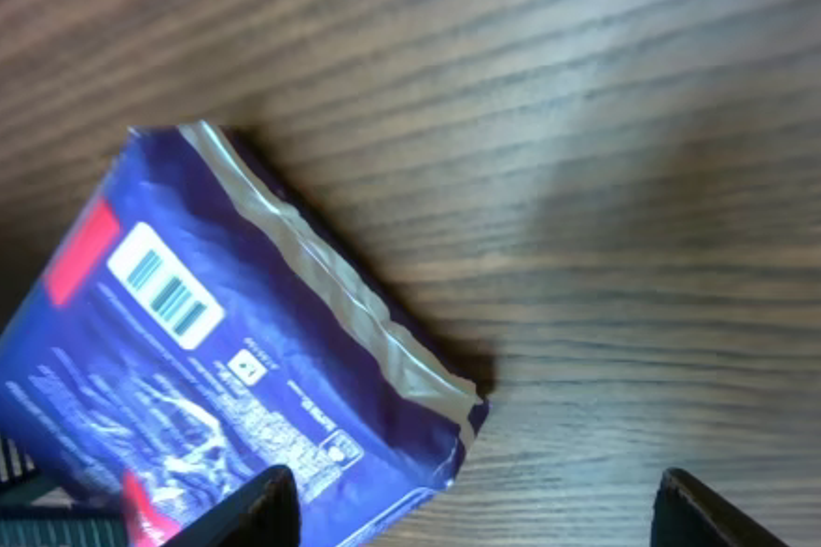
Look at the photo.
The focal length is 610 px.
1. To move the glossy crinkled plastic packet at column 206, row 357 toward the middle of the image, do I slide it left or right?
Right
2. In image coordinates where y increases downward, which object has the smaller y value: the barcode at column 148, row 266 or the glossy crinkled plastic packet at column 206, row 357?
The barcode
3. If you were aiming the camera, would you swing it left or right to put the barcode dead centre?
Left
